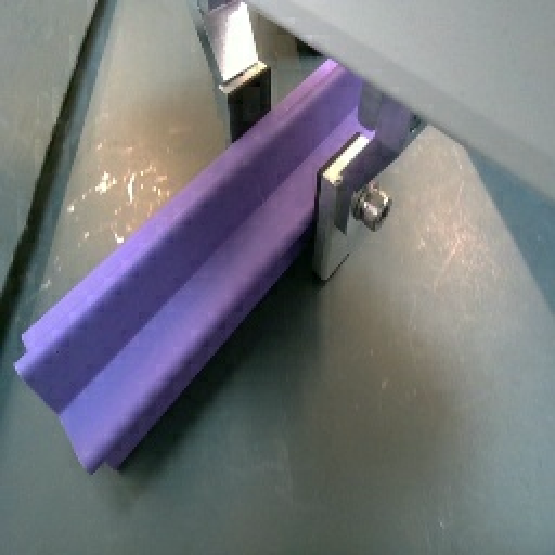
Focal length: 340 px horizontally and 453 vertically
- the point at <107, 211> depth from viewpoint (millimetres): 161
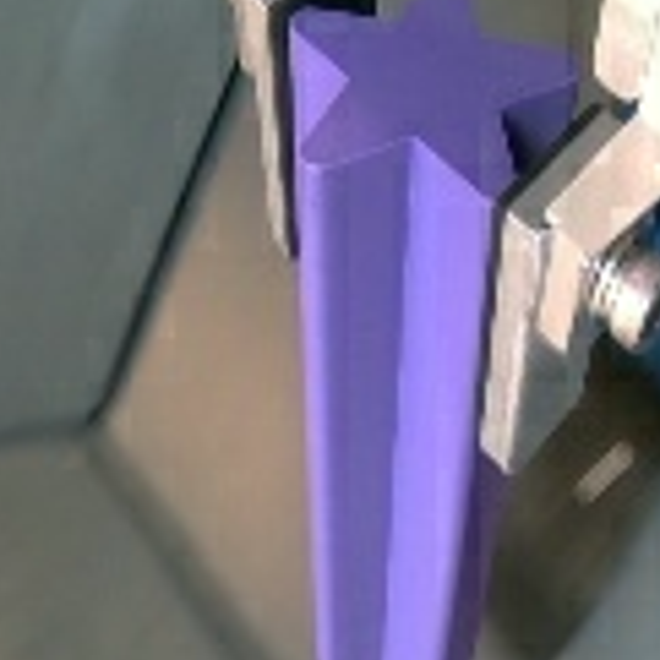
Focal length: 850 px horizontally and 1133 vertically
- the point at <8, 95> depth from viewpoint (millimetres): 484
